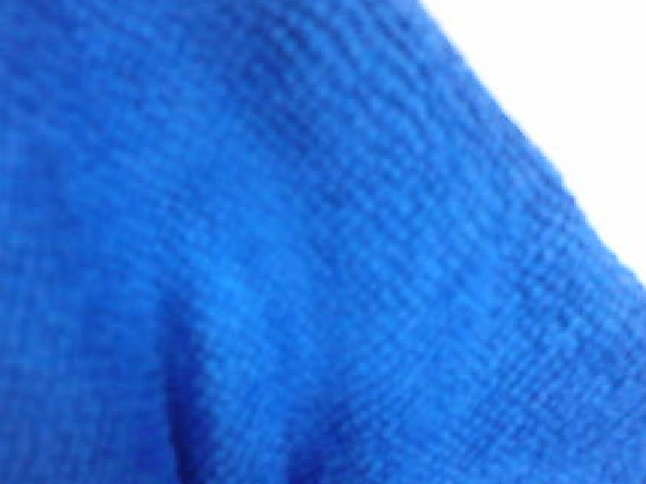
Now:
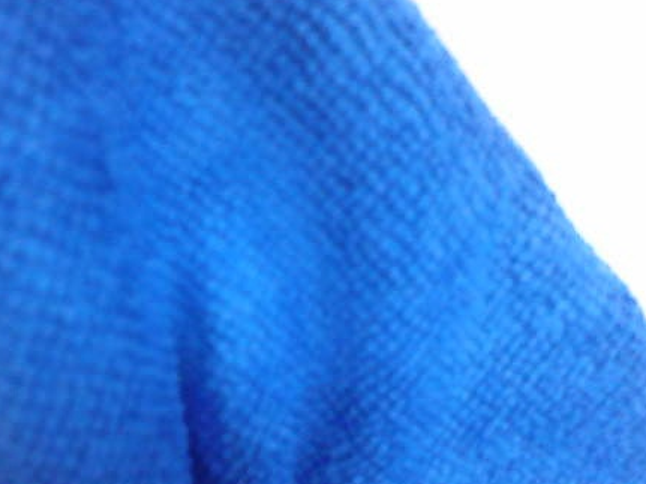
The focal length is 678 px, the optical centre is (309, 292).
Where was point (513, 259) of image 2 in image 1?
moved
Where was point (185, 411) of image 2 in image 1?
moved
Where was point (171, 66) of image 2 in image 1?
moved
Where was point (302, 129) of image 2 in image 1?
moved
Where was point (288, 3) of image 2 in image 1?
moved
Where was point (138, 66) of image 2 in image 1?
moved
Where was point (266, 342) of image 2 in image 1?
moved
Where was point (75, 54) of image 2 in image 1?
moved
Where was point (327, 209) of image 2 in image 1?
moved
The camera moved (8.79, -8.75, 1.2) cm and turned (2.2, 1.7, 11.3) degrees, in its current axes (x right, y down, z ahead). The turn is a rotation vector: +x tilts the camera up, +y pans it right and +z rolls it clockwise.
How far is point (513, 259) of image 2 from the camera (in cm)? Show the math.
In image 1: it moved, so can't triangulate
Estimated depth ~ 9.9 cm
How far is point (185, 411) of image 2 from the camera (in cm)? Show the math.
In image 1: it moved, so can't triangulate
Estimated depth ~ 8.6 cm
